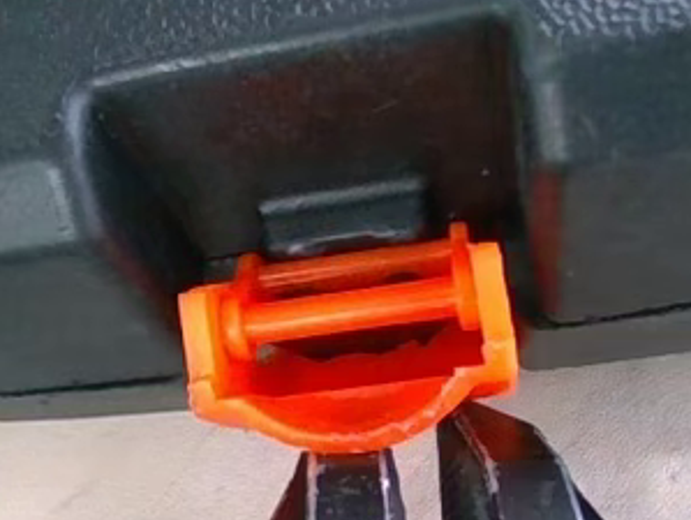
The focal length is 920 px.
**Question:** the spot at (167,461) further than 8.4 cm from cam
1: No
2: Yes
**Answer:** 2

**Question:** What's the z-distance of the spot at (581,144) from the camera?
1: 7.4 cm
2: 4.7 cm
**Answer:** 1

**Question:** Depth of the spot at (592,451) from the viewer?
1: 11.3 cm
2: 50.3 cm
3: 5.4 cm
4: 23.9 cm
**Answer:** 1

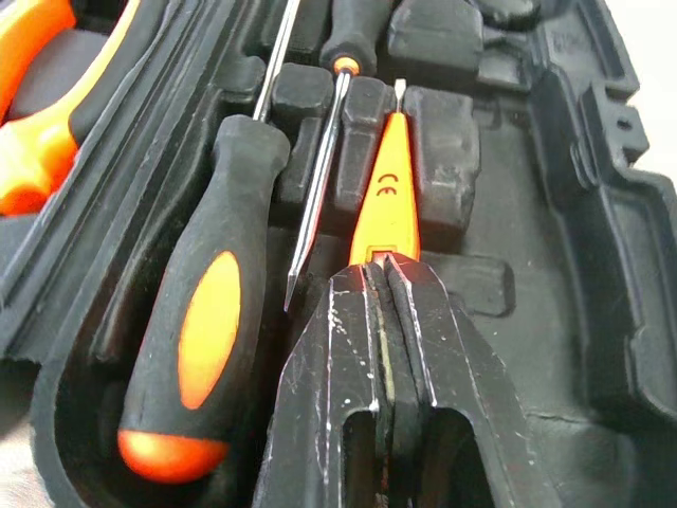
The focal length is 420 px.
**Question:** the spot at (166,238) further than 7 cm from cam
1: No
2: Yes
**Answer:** 2

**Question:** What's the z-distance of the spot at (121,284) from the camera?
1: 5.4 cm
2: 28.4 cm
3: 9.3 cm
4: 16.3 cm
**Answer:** 3

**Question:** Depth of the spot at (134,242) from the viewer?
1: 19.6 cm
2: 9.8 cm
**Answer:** 2

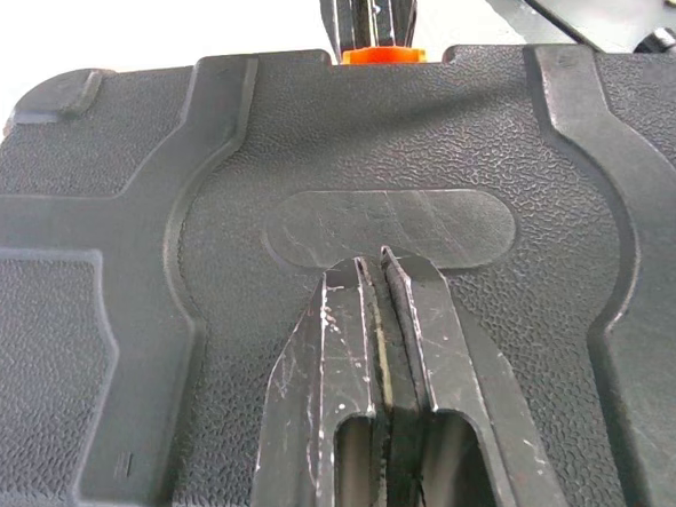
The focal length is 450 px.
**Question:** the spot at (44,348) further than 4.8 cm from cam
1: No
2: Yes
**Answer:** 2

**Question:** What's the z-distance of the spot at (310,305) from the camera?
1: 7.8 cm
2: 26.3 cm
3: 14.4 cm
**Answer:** 1

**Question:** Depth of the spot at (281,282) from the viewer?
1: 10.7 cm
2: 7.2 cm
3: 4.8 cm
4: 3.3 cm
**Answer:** 1

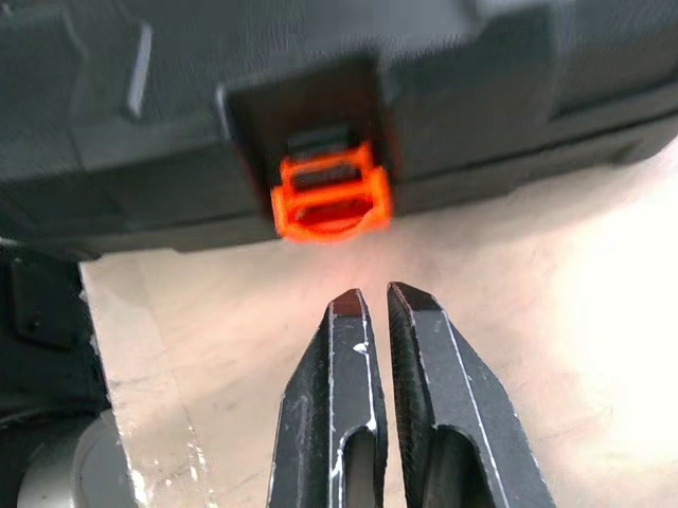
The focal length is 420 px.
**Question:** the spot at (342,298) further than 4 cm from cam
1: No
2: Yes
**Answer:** 2

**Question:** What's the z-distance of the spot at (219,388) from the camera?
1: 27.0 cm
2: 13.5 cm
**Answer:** 2

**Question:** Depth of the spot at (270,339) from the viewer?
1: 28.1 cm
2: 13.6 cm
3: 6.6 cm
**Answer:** 2

